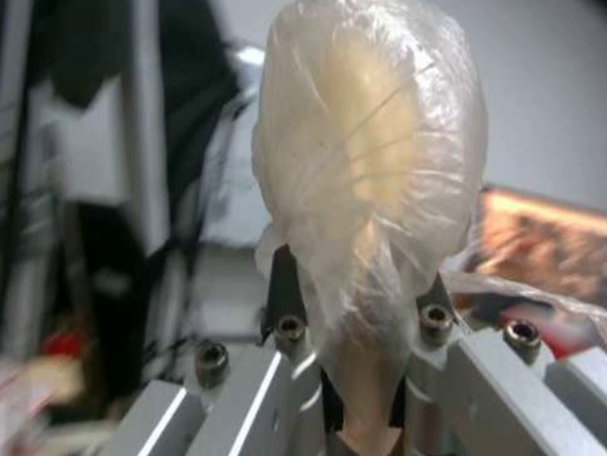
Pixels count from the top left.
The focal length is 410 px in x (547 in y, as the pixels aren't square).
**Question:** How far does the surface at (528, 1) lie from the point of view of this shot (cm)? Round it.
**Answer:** 344

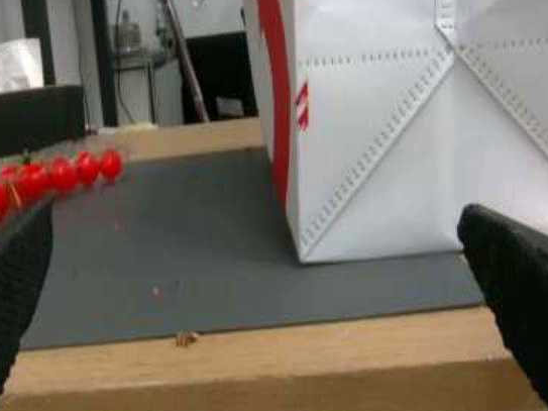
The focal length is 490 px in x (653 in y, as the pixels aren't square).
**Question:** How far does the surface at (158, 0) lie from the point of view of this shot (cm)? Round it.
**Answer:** 245

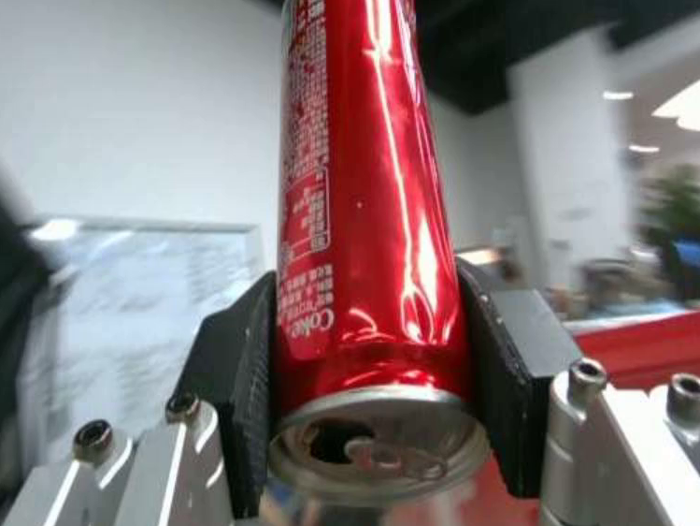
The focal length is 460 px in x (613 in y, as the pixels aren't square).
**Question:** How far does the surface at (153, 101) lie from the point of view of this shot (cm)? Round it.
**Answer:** 277

